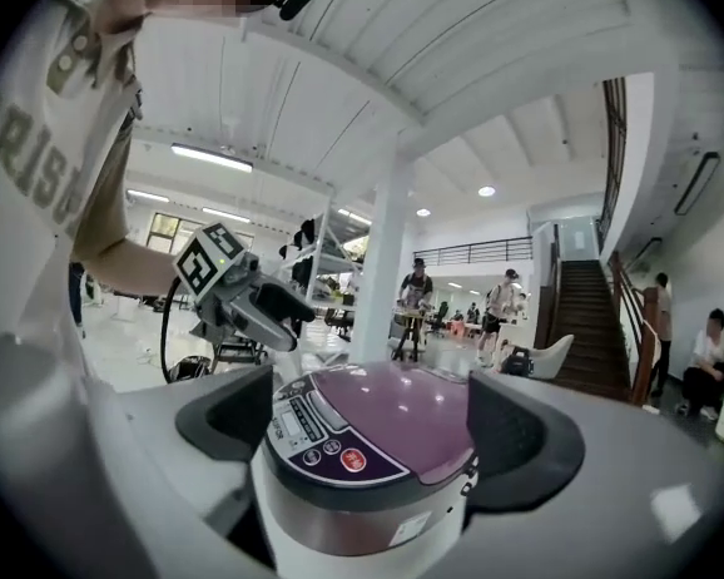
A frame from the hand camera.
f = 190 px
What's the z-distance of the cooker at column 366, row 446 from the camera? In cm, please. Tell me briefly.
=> The distance from the camera to the cooker at column 366, row 446 is 14 cm.
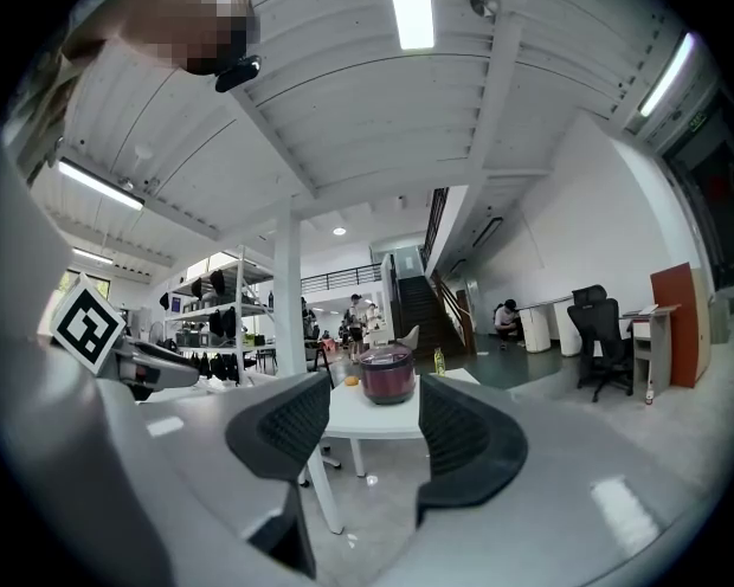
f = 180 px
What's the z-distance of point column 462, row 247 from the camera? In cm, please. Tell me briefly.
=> The distance from the camera to point column 462, row 247 is 432 cm.
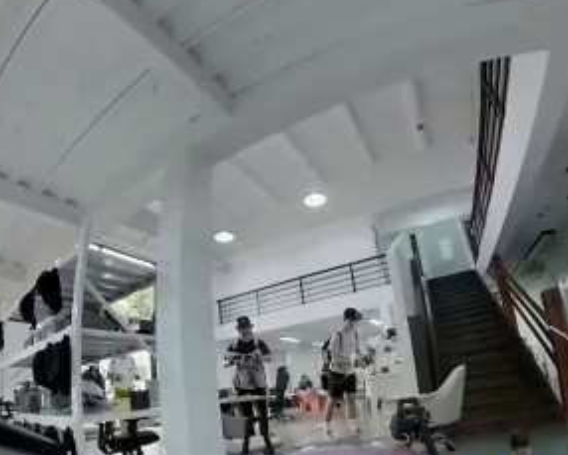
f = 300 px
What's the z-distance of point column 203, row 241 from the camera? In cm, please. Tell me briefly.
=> The distance from the camera to point column 203, row 241 is 187 cm.
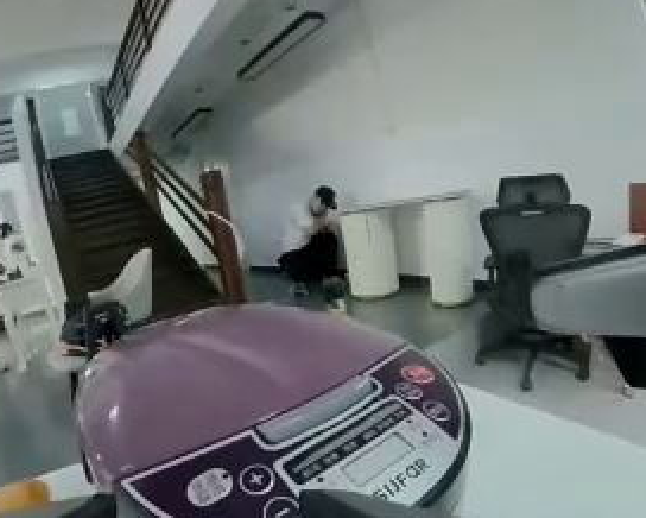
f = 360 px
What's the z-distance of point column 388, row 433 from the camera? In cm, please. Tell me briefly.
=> The distance from the camera to point column 388, row 433 is 18 cm.
